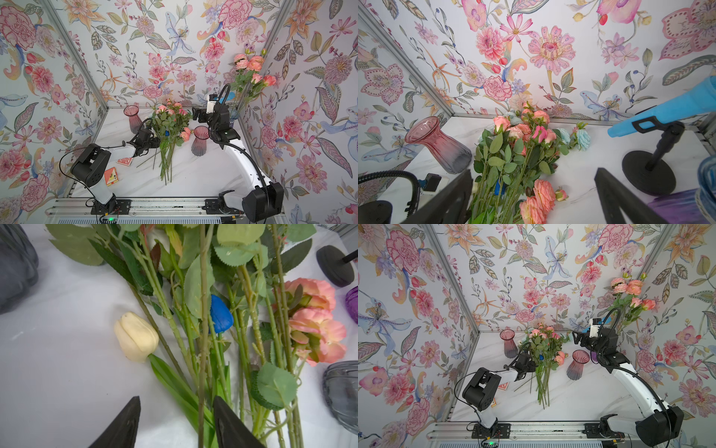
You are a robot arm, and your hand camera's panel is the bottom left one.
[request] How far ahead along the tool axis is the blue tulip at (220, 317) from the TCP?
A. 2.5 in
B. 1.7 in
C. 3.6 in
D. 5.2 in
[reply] A. 2.5 in
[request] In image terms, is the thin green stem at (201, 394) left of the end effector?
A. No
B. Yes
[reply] A. No
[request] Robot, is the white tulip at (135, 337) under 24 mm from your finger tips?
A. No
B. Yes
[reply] A. No
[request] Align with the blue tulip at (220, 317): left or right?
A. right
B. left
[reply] A. right
